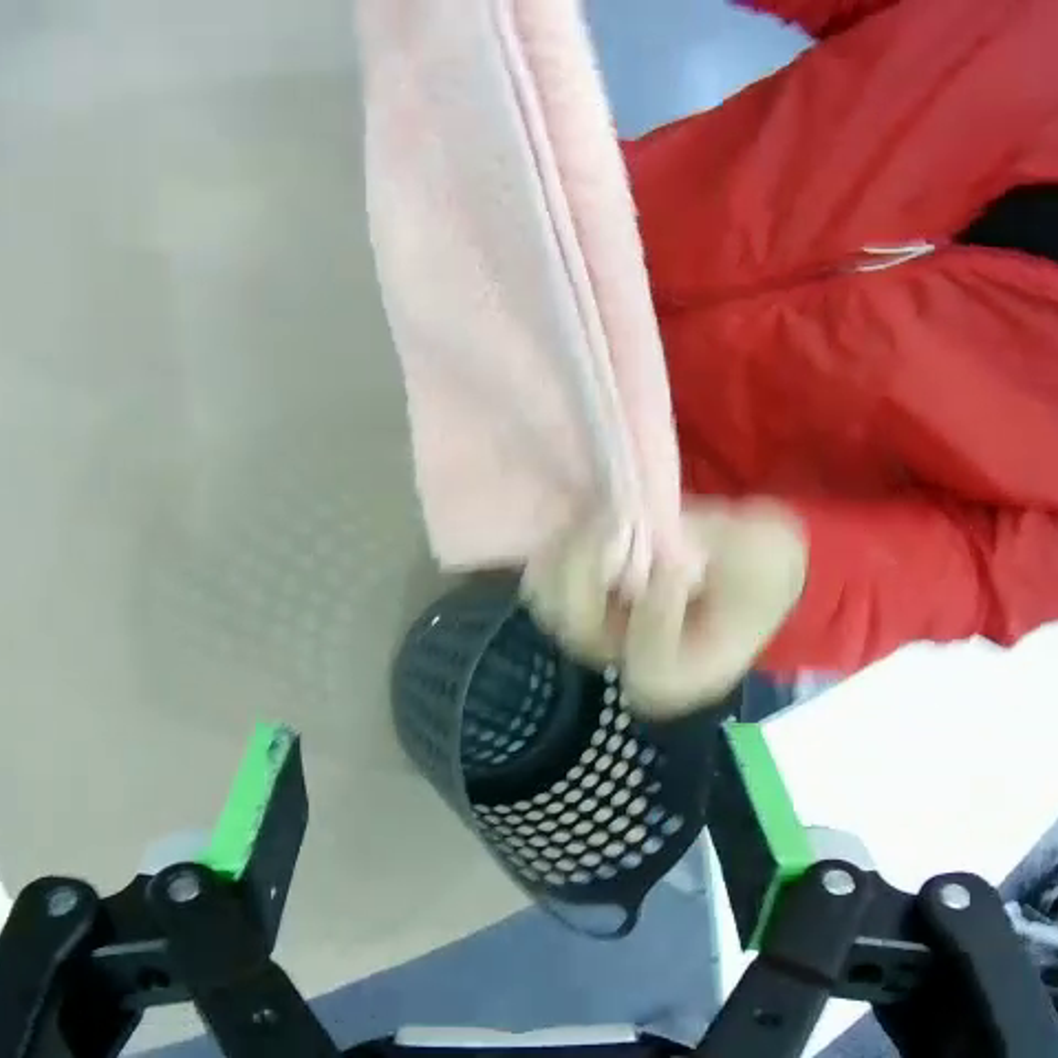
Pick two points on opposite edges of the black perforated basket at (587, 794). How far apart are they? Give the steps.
Real size ≈ 27.2 cm
Edges: (397, 659), (689, 845)
Size in pixels = √((689 − 397)² + (845 − 659)²) = 346 px
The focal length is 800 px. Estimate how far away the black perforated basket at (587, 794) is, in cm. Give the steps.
Depth = focal length × real size ÷ size in pixels = 800 × 27.2 ÷ 346 = 62.9 cm
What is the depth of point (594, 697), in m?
0.722
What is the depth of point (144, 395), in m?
0.568
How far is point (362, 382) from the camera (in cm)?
64.4
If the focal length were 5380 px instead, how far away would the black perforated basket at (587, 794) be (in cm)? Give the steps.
Depth = focal length × real size ÷ size in pixels = 5380 × 27.2 ÷ 346 = 422.9 cm
